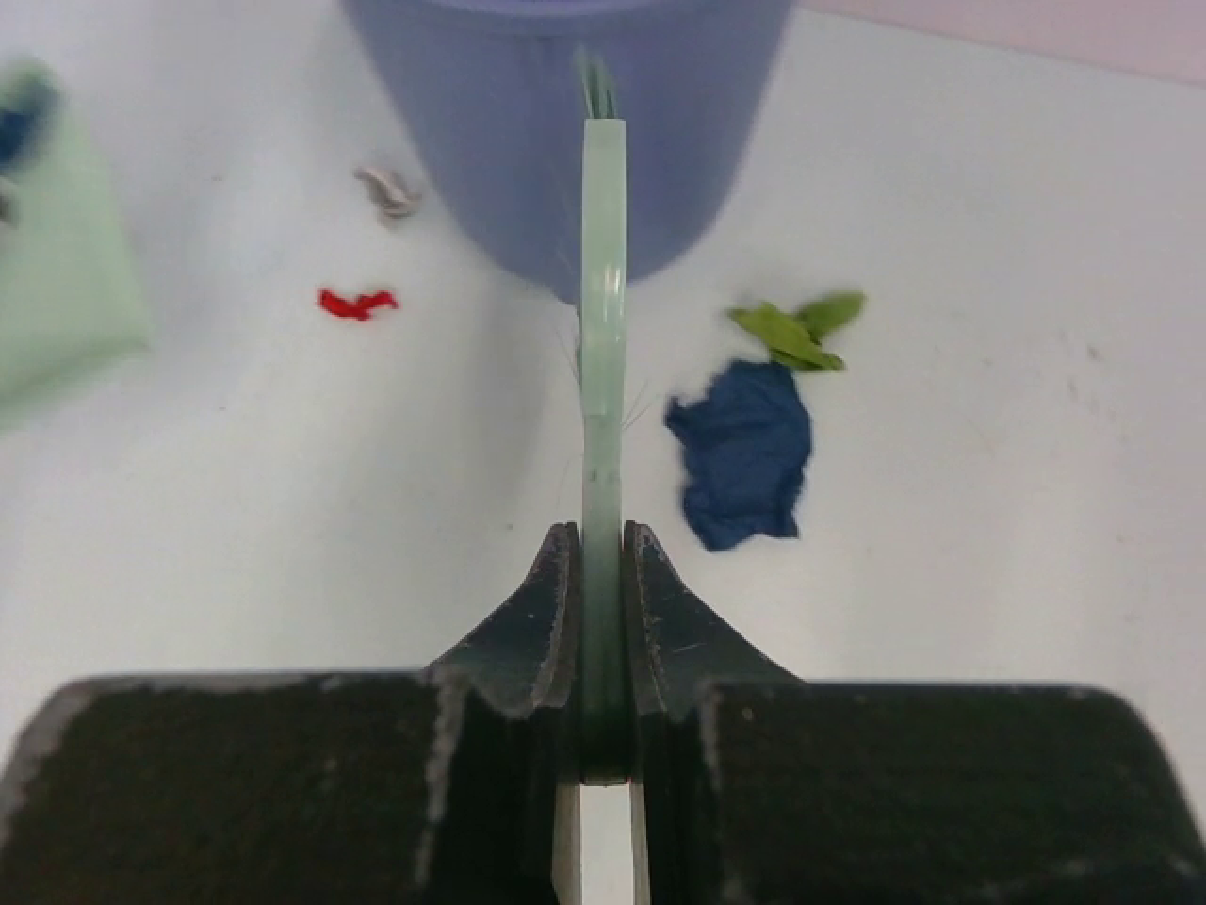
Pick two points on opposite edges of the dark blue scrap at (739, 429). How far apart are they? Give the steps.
Physical size ≈ 11.0 cm
Edge pixels: (727, 370), (760, 533)
Size in pixels = √((760 - 727)² + (533 - 370)²) = 166 px
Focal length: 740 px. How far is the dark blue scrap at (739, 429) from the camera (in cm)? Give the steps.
Depth = focal length · physical size / size in pixels = 740 · 11.0 / 166 = 49.0 cm
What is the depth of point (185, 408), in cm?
49.9
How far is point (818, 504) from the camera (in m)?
0.472
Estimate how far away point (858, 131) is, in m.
0.542
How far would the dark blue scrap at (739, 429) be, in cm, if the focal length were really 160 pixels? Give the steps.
Depth = focal length · physical size / size in pixels = 160 · 11.0 / 166 = 10.6 cm
